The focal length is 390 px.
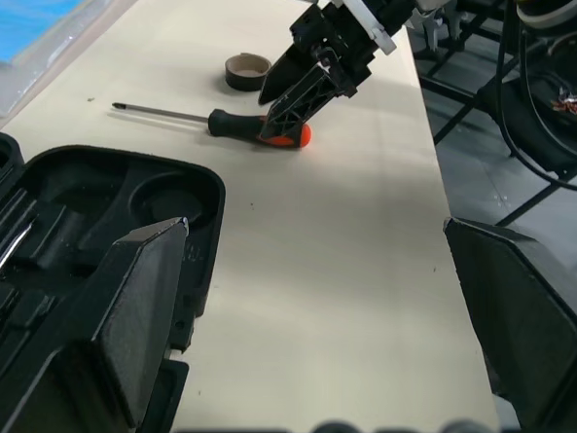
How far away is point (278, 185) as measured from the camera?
304mm

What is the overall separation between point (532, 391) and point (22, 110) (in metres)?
0.397

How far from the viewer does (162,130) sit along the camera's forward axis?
13.16 inches

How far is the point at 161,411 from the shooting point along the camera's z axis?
17.3cm

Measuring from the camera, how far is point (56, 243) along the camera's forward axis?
0.222 metres

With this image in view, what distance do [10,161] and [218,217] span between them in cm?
14.6

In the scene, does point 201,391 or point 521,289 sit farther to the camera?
point 201,391

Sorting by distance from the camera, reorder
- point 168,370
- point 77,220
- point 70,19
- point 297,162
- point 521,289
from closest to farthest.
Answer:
point 521,289
point 168,370
point 77,220
point 297,162
point 70,19

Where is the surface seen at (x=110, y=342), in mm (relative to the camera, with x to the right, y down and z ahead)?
(-28, 20, 60)

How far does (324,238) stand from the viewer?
27.3 centimetres

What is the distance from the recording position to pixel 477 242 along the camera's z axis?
0.089m

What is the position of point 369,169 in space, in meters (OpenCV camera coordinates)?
(0.069, -0.040, 0.329)

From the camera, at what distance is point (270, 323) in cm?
22.6

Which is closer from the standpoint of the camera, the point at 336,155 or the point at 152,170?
the point at 152,170

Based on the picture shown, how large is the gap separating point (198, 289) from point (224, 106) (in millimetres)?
214

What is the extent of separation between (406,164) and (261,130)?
5.14 inches

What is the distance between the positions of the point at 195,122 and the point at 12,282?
0.199m

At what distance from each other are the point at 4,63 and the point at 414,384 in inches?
17.41

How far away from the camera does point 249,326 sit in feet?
0.731

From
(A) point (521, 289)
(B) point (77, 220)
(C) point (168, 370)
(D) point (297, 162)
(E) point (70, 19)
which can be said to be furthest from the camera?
(E) point (70, 19)

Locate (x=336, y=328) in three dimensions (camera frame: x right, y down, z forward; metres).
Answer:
(0.028, 0.066, 0.228)

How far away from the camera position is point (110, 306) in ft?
0.203

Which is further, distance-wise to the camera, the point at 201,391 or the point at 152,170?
the point at 152,170
